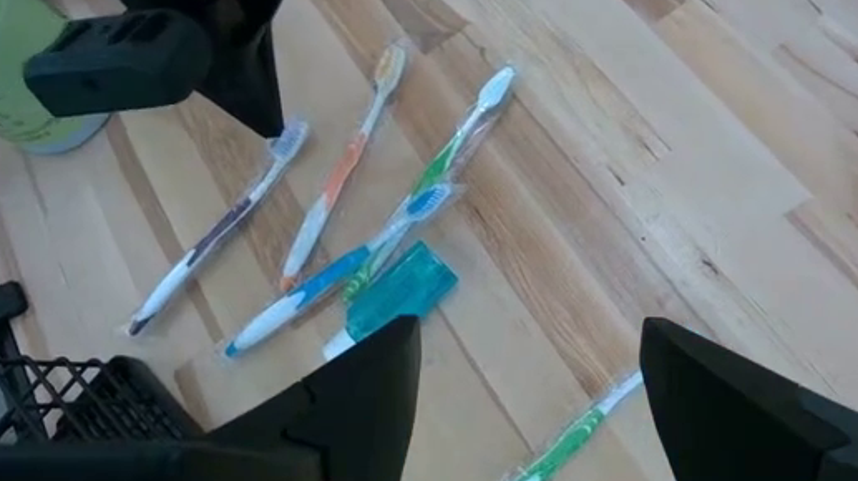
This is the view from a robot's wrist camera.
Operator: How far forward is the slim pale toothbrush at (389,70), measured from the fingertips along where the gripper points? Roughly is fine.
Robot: 311 millimetres in the pointing direction.
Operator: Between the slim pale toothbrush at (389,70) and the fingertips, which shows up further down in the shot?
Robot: In the shot, the fingertips appear further down.
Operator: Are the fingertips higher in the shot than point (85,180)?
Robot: No.
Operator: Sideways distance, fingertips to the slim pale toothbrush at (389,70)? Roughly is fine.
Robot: 77 millimetres to the left, roughly.
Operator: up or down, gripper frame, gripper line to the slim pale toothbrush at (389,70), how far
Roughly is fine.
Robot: The slim pale toothbrush at (389,70) is 38 millimetres up.
